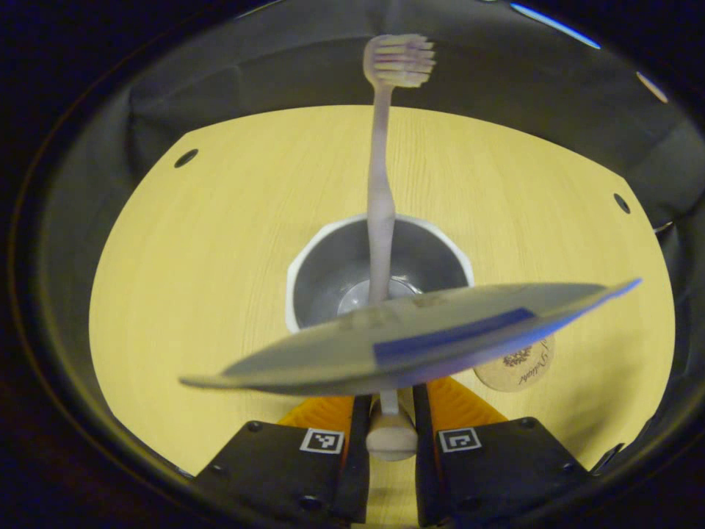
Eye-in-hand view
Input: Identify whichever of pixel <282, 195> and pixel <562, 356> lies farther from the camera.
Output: pixel <282, 195>
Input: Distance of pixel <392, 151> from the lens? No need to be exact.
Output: approximately 29 cm
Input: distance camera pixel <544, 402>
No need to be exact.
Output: approximately 14 cm
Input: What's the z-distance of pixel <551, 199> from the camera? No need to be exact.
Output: approximately 25 cm
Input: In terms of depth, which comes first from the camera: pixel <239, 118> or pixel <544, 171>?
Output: pixel <544, 171>
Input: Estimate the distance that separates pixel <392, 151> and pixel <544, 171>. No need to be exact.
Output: approximately 27 cm
